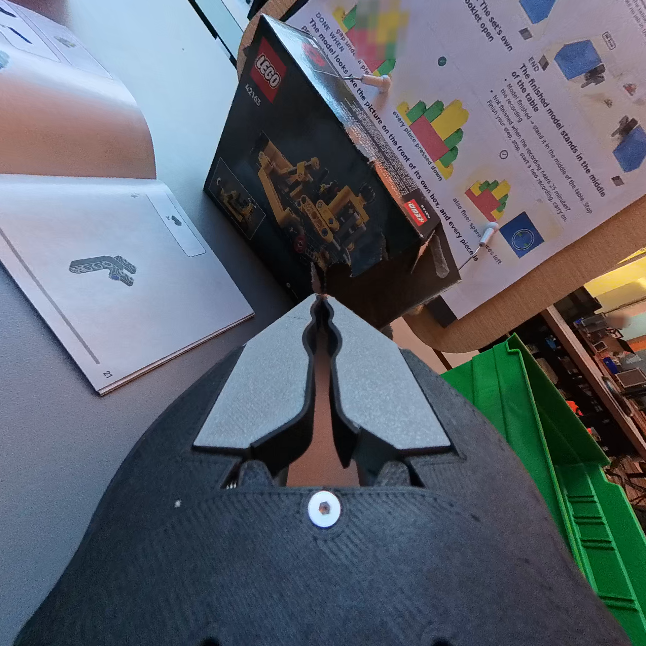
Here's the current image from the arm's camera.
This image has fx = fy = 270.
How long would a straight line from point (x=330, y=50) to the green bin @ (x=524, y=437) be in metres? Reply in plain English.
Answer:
0.337 m
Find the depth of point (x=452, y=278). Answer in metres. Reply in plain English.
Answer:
Estimated at 0.170 m.
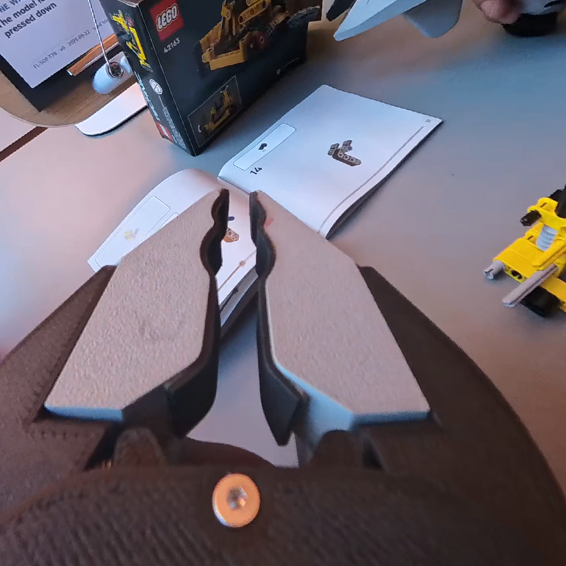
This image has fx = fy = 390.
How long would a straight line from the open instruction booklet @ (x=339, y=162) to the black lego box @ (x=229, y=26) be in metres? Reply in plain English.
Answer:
0.121 m
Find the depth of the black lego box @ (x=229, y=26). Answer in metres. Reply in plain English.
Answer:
Estimated at 0.243 m.
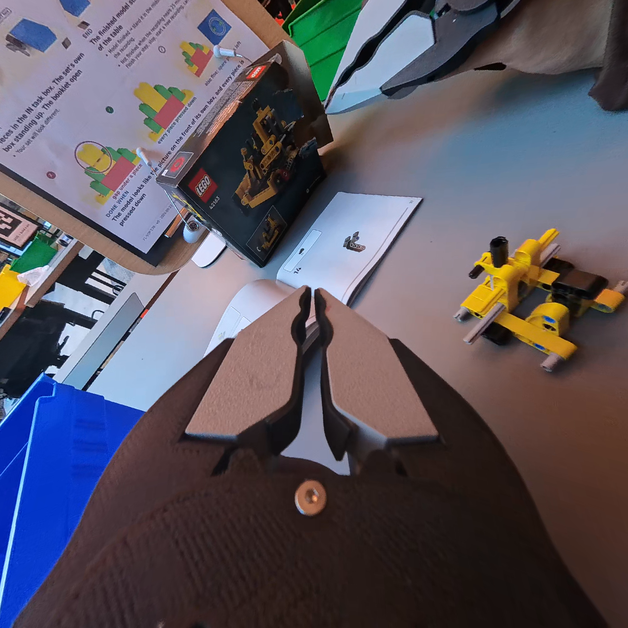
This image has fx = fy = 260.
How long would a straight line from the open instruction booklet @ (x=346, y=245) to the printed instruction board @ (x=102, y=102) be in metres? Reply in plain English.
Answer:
0.283 m
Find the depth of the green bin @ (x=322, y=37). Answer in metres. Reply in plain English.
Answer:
Estimated at 0.347 m.
